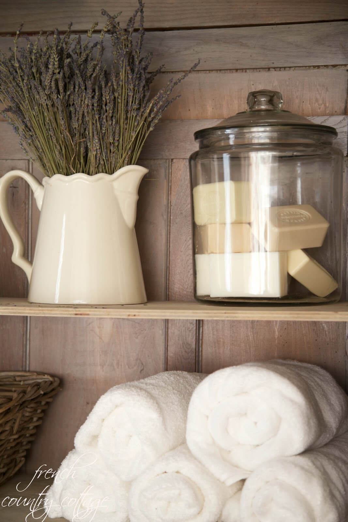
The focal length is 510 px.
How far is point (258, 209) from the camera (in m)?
0.804
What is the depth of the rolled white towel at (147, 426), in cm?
71.8
